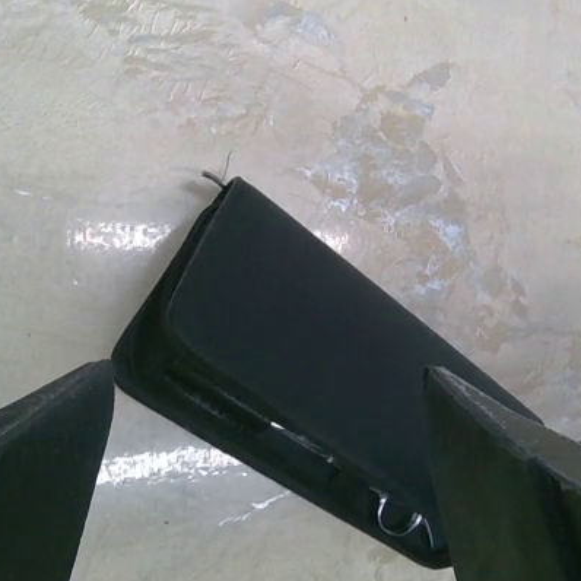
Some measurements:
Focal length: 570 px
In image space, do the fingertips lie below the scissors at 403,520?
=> No.
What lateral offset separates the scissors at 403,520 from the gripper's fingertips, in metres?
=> 0.064 m right.
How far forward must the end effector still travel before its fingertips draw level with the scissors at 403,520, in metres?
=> 0.023 m.
